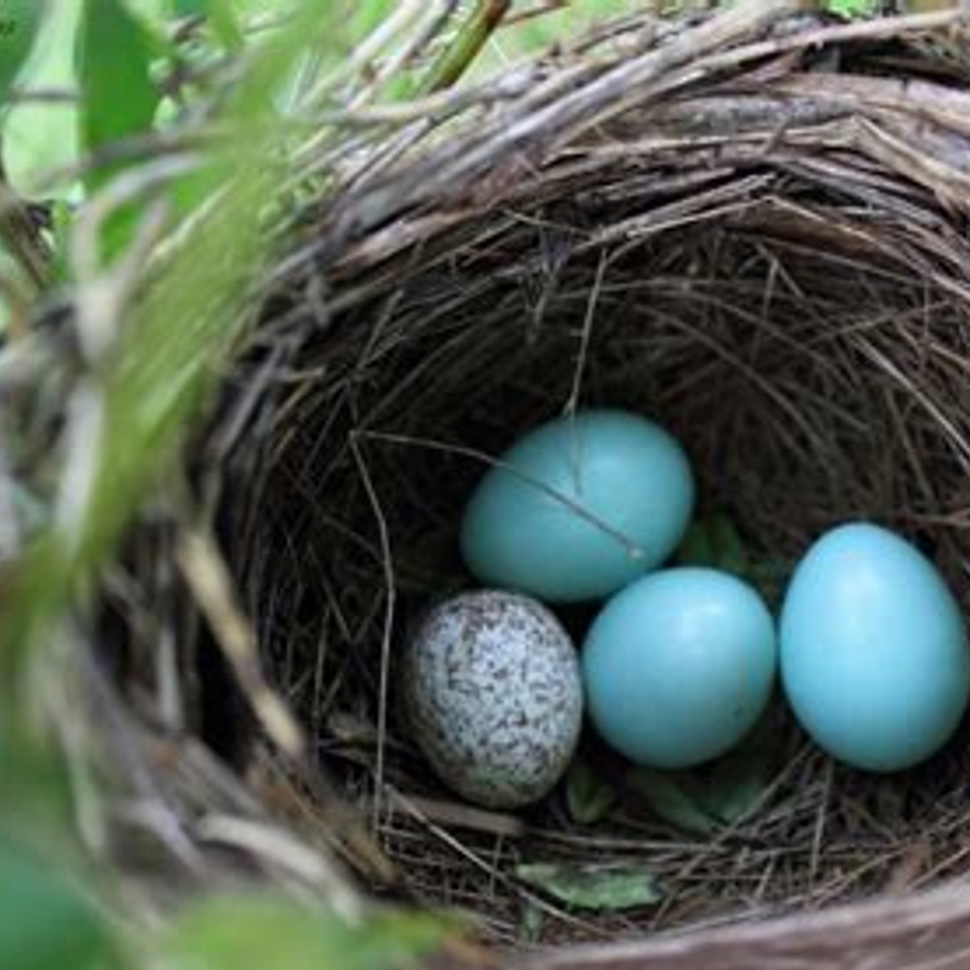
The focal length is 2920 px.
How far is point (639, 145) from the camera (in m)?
0.30
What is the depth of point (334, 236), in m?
0.28
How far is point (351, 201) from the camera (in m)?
0.29
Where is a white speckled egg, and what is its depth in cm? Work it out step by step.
Pixel: (495, 698)
Endpoints: (474, 593), (513, 803)
Size in the image = sqrt((513 - 474)^2 + (803 - 593)^2) = 214 px
True size ≈ 2.3 cm
Distance from the camera = focal length * true size / size in the image = 2920 * 2.3 / 214 = 31.4 cm
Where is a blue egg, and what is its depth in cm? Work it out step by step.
Pixel: (873, 649)
Endpoints: (845, 527), (901, 765)
Size in the image = sqrt((901 - 845)^2 + (765 - 527)^2) = 244 px
True size ≈ 2.6 cm
Distance from the camera = focal length * true size / size in the image = 2920 * 2.6 / 244 = 31.1 cm
